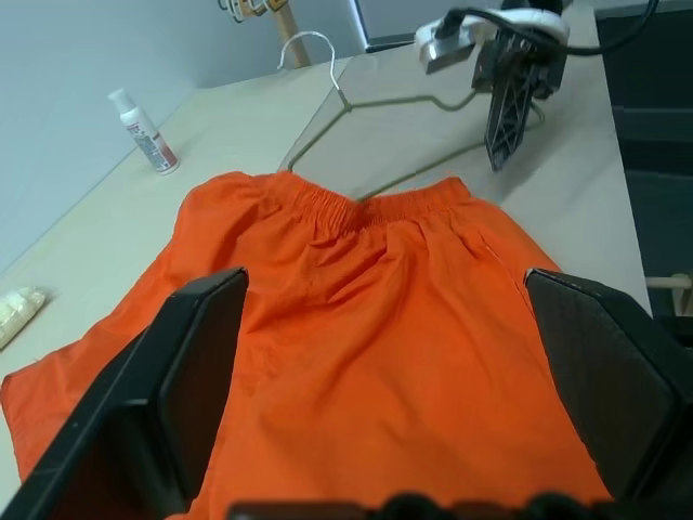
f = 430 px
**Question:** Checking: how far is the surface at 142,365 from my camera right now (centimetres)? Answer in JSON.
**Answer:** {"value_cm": 6.5}

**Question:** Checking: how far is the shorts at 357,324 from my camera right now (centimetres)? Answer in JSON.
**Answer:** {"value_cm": 30.4}

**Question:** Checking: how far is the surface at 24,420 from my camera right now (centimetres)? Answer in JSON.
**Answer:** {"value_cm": 35.7}

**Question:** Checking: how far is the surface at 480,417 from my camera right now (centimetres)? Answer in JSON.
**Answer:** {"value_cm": 24.0}

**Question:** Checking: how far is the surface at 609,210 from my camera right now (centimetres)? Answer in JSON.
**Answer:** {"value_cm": 32.5}

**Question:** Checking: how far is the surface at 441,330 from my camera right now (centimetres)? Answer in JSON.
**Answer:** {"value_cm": 28.6}

